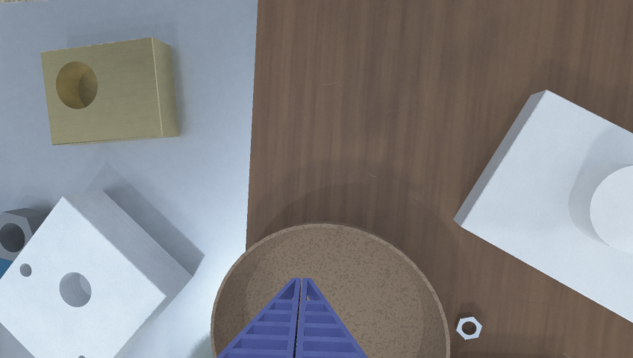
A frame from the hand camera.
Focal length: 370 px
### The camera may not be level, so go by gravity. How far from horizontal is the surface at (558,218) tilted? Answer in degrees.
0

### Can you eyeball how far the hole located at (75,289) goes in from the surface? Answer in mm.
16

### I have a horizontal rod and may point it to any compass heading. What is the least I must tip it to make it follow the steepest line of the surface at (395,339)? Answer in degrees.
0

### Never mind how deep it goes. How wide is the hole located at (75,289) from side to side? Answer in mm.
22

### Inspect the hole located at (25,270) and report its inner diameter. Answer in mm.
9

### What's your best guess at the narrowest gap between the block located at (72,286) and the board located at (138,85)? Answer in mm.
32

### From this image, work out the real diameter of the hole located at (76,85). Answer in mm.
29

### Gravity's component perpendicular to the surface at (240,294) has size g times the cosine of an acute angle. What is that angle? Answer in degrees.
64

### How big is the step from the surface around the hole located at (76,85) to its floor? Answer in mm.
18

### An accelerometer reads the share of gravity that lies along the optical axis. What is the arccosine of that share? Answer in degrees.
10

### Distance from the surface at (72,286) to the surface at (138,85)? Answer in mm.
135

